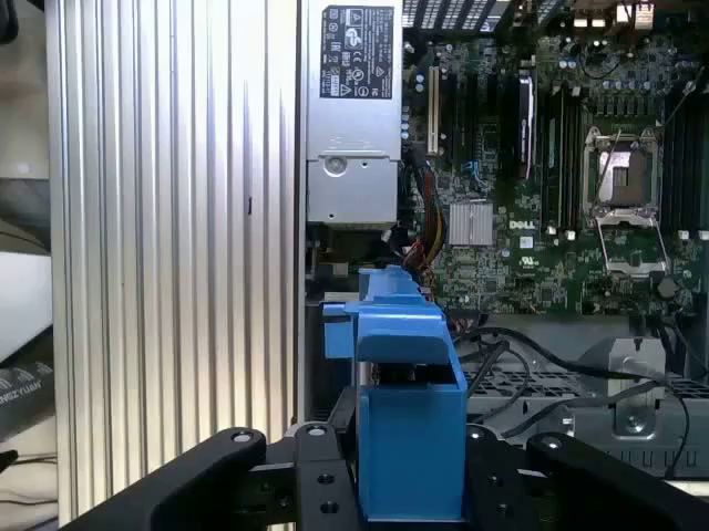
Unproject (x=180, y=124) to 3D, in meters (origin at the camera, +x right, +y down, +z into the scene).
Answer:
(-0.185, -0.157, 0.466)

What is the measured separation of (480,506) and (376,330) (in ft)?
0.14

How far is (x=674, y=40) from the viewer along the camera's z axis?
0.43 m

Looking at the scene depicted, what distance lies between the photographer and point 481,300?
450 mm

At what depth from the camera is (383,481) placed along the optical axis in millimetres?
102

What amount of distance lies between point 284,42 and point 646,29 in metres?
0.36

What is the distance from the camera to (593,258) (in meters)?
0.45

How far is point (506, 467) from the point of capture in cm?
10.3

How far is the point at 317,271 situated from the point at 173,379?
248 mm

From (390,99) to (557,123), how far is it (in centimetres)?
22.4

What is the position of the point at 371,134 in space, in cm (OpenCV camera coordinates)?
(1.2, -9.4, 30.2)

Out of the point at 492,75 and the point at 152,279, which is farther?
the point at 152,279

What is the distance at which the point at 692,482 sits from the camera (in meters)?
0.36

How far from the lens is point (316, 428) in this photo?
4.71 inches

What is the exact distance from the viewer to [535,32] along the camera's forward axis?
425 millimetres

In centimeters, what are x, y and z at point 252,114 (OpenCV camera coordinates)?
(-10.9, -16.8, 46.8)

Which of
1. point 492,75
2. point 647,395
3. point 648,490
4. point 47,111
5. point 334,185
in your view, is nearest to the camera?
point 648,490

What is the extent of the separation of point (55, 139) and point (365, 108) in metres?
0.37

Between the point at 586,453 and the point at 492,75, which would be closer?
the point at 586,453

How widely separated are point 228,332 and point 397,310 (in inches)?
15.48

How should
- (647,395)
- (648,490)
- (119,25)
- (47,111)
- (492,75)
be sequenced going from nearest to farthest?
(648,490) → (647,395) → (492,75) → (119,25) → (47,111)

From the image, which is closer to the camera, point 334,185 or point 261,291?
point 334,185

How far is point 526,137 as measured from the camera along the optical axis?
0.38 meters
